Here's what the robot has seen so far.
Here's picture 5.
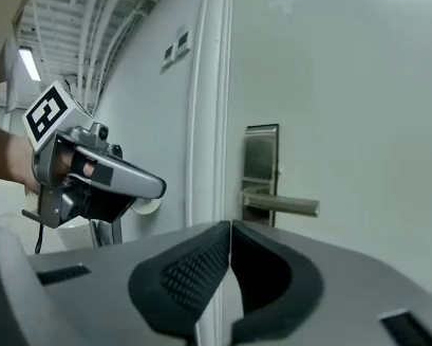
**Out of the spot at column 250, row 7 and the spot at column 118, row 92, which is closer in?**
The spot at column 250, row 7

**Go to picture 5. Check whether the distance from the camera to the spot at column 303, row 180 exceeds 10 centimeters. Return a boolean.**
True

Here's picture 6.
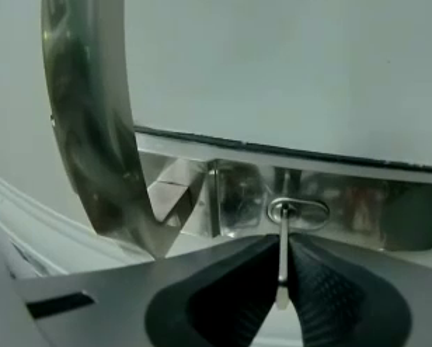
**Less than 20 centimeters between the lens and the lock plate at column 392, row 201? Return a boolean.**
True

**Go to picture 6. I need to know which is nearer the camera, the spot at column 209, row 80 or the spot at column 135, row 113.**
The spot at column 209, row 80

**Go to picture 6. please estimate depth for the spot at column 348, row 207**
11.1 centimeters

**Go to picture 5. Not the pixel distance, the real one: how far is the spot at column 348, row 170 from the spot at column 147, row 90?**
86.0 centimeters

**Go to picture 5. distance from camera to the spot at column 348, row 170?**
18.8 centimeters

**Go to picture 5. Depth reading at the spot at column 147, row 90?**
71.2 centimeters

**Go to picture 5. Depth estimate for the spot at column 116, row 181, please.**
15.7 centimeters

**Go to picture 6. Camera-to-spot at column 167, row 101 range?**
12.1 centimeters

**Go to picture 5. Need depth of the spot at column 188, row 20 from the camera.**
44.7 centimeters

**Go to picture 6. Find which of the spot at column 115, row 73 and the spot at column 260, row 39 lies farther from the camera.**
The spot at column 260, row 39

